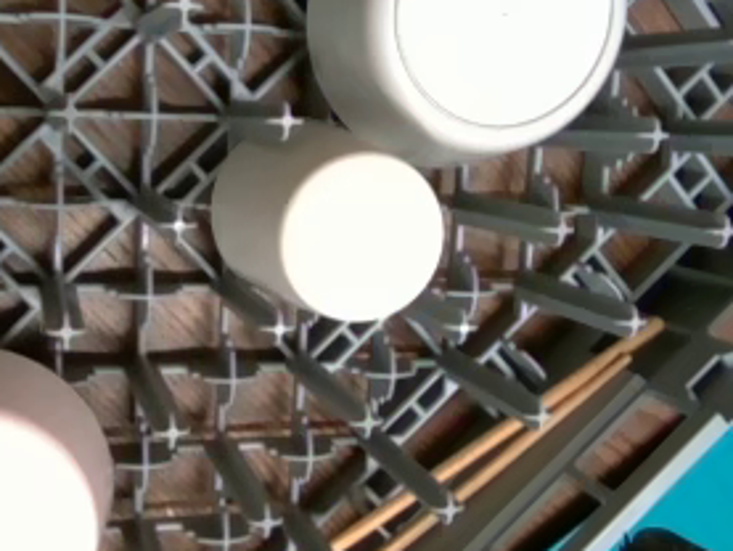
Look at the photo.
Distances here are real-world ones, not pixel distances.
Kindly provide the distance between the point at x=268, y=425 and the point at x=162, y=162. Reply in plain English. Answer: My estimate is 13.5 cm.
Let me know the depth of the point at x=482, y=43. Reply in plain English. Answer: The depth is 31.1 cm.
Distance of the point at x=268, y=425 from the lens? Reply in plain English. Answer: The depth is 41.0 cm.
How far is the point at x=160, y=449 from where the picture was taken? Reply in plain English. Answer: It's 38.7 cm away.
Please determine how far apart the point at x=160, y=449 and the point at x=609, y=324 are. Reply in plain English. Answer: My estimate is 20.3 cm.
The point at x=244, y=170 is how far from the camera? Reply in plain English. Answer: I'd estimate 32.6 cm.
